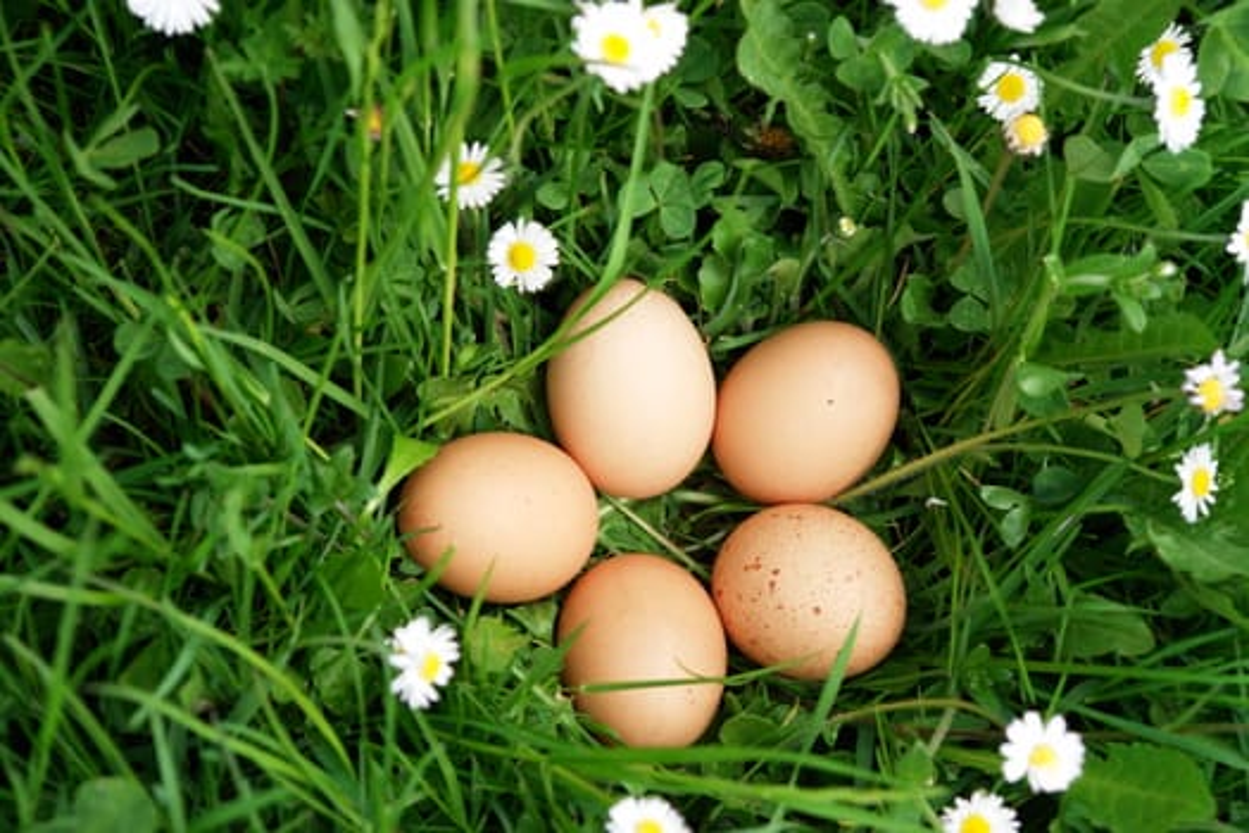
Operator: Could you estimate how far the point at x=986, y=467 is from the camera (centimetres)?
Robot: 61.0 cm
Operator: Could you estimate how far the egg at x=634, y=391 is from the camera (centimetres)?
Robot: 58.2 cm
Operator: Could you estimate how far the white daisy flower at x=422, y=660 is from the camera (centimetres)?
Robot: 53.9 cm
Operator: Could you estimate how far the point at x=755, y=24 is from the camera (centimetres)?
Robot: 58.0 cm
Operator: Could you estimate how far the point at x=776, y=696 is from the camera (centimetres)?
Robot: 61.6 cm
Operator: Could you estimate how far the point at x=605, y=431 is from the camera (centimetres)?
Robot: 58.6 cm
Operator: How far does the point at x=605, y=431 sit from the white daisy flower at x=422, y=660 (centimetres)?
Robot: 8.6 cm
